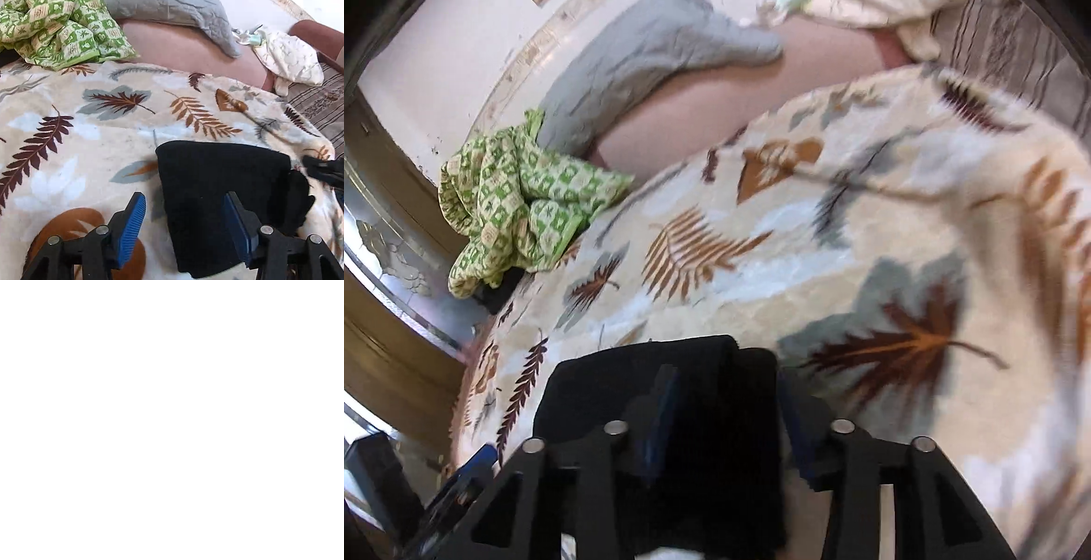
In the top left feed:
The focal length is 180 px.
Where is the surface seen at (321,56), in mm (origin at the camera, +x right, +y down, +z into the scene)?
(727, -432, 568)

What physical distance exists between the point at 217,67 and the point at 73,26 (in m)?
0.527

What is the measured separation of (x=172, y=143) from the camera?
219 mm

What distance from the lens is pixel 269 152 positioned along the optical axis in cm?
23.4

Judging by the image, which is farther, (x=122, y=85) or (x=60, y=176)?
(x=122, y=85)

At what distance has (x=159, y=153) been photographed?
0.689ft

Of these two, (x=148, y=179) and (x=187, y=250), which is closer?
(x=187, y=250)

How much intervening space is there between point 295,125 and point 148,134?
1.597ft

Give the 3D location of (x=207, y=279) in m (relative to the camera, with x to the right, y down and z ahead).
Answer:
(0.034, 0.143, 0.136)

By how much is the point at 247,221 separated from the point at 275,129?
0.431m

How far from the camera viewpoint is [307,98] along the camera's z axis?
0.564 metres

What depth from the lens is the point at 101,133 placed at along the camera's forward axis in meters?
0.257

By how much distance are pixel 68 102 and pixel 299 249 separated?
37.2cm

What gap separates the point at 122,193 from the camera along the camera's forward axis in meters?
0.194

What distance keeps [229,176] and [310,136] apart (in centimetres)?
33.6

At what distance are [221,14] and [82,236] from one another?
2.237ft

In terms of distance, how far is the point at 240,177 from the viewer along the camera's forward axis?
20.6 centimetres

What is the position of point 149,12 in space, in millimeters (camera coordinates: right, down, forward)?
(-81, -425, 472)

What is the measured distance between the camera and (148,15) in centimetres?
48.4

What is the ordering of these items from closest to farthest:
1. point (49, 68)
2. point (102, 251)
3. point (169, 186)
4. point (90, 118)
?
point (102, 251)
point (169, 186)
point (90, 118)
point (49, 68)

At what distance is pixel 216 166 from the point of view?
20.6 centimetres

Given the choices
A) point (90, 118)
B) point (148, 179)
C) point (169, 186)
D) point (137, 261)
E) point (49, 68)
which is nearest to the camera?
point (137, 261)

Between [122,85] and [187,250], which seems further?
[122,85]
